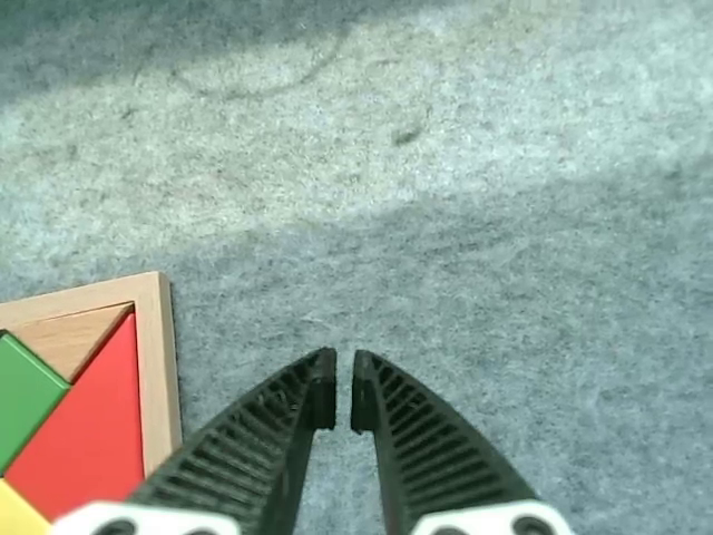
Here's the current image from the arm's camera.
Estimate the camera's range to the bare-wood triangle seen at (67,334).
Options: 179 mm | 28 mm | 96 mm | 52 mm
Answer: 179 mm
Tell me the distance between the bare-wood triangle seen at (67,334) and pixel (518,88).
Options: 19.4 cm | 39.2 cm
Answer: 19.4 cm
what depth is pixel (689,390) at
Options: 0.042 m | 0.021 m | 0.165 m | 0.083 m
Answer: 0.165 m
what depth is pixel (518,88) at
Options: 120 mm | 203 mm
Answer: 203 mm
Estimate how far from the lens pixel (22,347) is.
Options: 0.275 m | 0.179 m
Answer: 0.179 m
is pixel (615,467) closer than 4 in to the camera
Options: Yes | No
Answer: No
